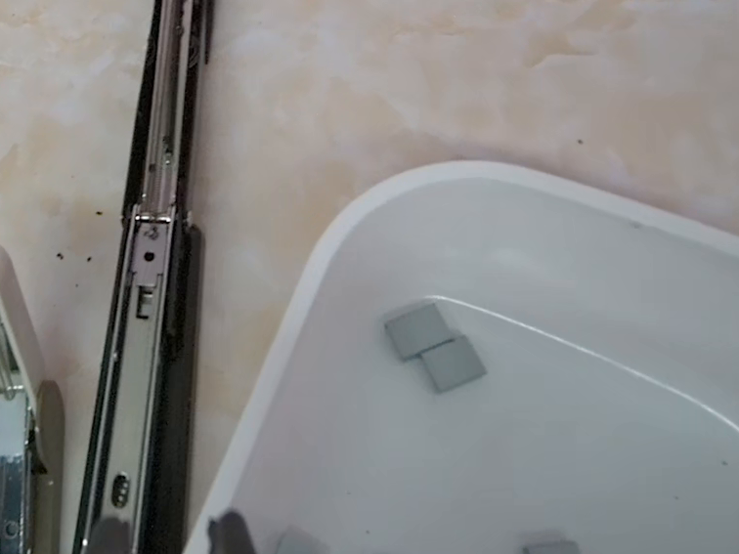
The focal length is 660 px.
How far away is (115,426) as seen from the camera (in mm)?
197

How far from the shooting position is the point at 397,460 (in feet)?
0.770

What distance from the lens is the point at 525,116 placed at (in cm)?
28.5

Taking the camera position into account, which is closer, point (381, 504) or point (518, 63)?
point (381, 504)

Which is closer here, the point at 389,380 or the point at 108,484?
the point at 108,484

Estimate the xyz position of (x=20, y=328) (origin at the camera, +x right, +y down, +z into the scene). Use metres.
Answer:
(-0.106, 0.017, 0.186)

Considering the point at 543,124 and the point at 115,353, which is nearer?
the point at 115,353

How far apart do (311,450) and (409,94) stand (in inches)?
5.49

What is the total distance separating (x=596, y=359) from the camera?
0.253m

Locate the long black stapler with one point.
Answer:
(160, 159)

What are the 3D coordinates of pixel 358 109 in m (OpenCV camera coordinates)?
(-0.006, -0.065, 0.277)

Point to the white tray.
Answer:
(368,242)

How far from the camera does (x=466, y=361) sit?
0.803 ft

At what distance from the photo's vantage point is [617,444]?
245 millimetres

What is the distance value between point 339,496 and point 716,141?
187 millimetres

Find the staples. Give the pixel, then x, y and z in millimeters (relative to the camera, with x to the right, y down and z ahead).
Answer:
(416, 330), at (13, 16, 248)

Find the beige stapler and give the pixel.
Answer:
(4, 454)

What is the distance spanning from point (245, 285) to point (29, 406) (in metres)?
0.087

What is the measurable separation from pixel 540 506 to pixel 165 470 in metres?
0.114

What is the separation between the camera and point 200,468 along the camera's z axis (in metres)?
0.224

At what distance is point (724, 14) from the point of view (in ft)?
1.024
